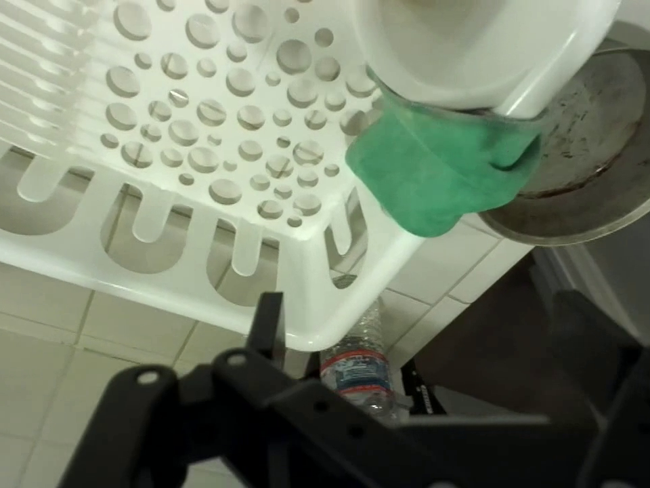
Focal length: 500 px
* **nearest to cam (the spot at <144, 257>|the rag located at <432, 169>):** The rag located at <432, 169>.
* **camera-nearest of the grey pan located at <601, 148> and the spot at <202, 385>:** The spot at <202, 385>.
* **nearest pick (the plastic bottle located at <357, 373>, the white container located at <472, 54>):** The white container.
* **sensor-to-spot at <464, 245> distance:** 48.9 centimeters.
* **more distant of the spot at <292, 408> / the spot at <512, 320>:** The spot at <512, 320>.
